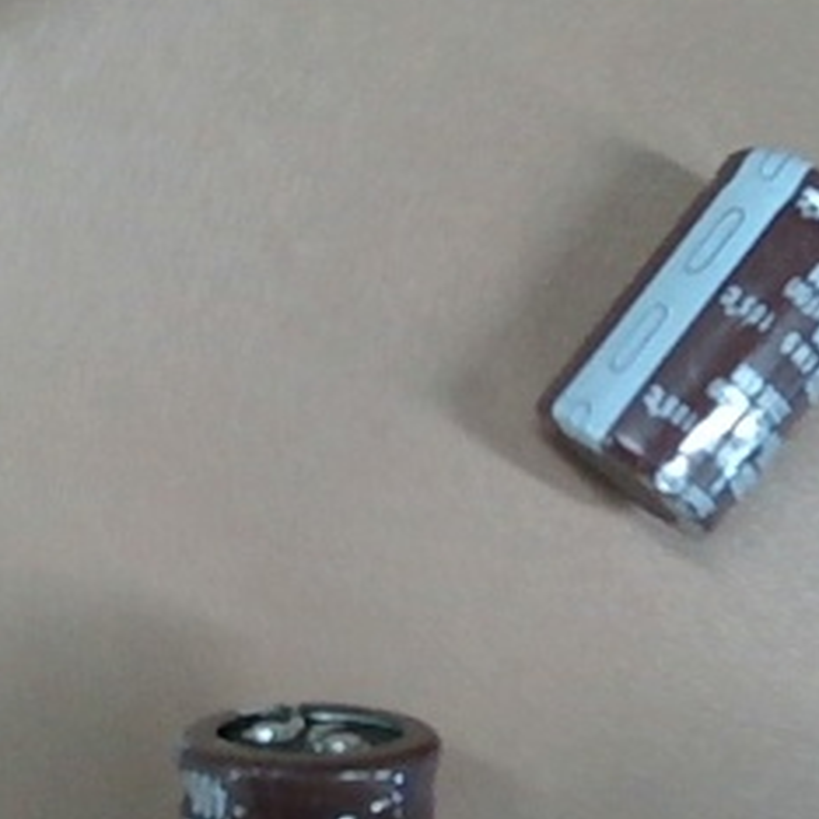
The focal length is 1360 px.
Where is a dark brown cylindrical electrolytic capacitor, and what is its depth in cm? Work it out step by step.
Pixel: (743, 316)
Edges: (642, 269), (814, 402)
Span in pixels = √((814 − 642)² + (402 − 269)²) = 217 px
Physical span ≈ 2.8 cm
Depth = focal length × physical span ÷ span in pixels = 1360 × 2.8 ÷ 217 = 17.5 cm
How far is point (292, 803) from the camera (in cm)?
14.0
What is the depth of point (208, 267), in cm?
19.4
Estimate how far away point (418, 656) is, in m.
0.20
